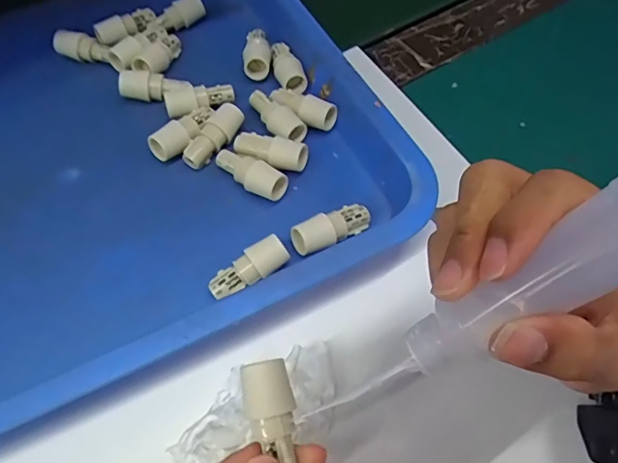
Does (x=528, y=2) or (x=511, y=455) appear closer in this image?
(x=511, y=455)

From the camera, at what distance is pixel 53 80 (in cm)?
41.2

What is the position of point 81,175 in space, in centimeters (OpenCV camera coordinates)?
(-16.7, -4.1, 36.4)

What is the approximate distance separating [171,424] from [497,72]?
380 mm

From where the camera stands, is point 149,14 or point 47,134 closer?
point 47,134

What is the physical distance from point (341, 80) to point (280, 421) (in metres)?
0.254

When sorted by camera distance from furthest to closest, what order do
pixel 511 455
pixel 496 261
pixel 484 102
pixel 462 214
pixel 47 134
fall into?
pixel 484 102 → pixel 47 134 → pixel 511 455 → pixel 462 214 → pixel 496 261

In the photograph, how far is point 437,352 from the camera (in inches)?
7.10

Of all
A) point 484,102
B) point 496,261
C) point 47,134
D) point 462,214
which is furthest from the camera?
point 484,102

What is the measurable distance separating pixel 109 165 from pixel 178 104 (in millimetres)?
69

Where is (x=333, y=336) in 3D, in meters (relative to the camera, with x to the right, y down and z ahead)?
(0.016, 0.069, 0.324)

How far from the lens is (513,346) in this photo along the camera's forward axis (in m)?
0.159

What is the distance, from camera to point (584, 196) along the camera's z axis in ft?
0.541

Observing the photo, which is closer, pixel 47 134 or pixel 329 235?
pixel 329 235

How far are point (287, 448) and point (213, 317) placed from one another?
0.306 ft

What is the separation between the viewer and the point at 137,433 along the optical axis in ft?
0.959

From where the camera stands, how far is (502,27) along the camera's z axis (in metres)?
0.455

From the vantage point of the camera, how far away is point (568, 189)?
0.164 metres

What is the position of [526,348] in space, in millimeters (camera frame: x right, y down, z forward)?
(70, 38, 160)

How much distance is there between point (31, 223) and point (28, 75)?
0.494 feet

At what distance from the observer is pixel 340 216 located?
32.8cm

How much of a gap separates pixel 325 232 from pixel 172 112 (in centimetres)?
15.8

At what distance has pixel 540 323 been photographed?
0.161m
